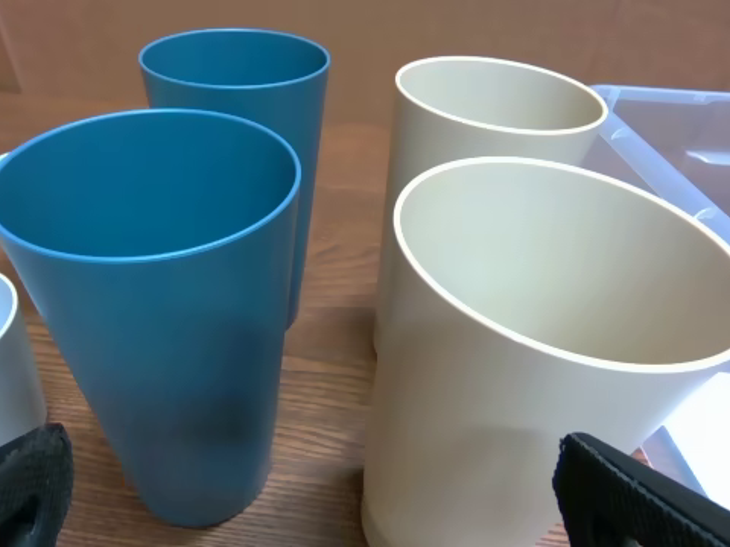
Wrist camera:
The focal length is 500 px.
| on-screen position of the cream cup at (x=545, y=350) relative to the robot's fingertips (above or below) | above |
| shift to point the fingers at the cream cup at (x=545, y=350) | right by 46 millimetres, up by 15 millimetres |
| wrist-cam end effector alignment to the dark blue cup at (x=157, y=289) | left by 38 millimetres, up by 17 millimetres |
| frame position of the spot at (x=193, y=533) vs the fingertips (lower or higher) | lower |
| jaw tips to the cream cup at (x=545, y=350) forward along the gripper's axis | 12 millimetres |
